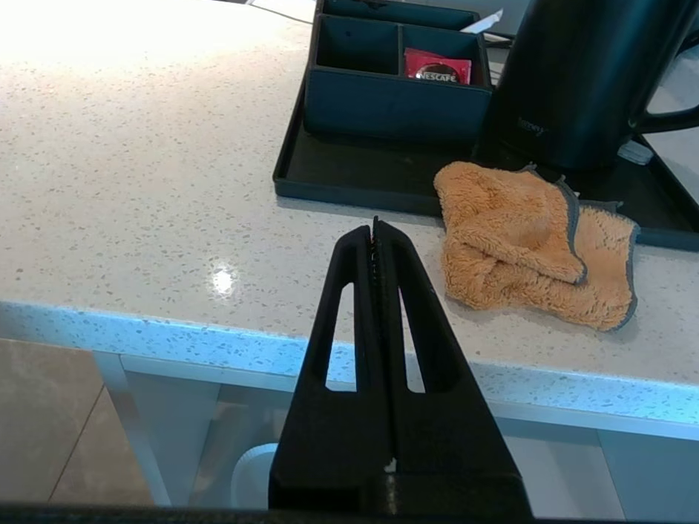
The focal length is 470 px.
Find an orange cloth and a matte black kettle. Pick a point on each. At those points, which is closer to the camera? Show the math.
Orange cloth: at (524, 241), depth ~ 28.5 cm
Matte black kettle: at (584, 71), depth ~ 37.2 cm
Compare the depths: 28.5 < 37.2
Answer: orange cloth
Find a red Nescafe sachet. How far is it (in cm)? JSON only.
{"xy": [438, 66], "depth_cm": 44.0}
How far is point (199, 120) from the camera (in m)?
0.42
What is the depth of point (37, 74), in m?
0.46
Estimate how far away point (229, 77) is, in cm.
49.7
